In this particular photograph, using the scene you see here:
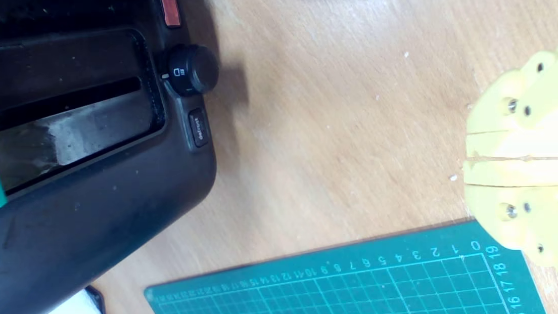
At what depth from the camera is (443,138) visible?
0.268 meters

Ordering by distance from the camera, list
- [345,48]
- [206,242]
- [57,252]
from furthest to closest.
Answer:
[206,242] → [345,48] → [57,252]

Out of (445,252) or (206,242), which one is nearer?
(445,252)

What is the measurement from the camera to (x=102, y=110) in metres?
0.227

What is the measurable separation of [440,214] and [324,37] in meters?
0.156

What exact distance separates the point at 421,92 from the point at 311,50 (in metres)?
0.085

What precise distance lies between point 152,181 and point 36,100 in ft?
0.297

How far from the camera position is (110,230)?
0.760 feet

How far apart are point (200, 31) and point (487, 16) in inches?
8.51

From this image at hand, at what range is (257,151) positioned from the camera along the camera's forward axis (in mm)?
342

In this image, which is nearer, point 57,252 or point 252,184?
point 57,252

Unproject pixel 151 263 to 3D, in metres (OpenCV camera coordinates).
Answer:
(-0.164, 0.136, 0.471)

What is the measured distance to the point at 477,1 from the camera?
0.236m

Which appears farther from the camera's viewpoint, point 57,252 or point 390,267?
point 390,267

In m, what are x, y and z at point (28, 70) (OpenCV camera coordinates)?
(-0.130, -0.045, 0.189)

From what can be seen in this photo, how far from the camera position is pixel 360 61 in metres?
0.277

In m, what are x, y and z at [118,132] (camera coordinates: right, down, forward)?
(-0.104, -0.016, 0.237)

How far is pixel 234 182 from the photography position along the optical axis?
14.37 inches

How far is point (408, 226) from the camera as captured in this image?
300mm

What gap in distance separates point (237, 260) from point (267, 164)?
0.405 feet

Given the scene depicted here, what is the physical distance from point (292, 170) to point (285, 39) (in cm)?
10.9

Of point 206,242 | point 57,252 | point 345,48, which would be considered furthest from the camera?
point 206,242

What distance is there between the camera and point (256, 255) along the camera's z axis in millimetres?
384
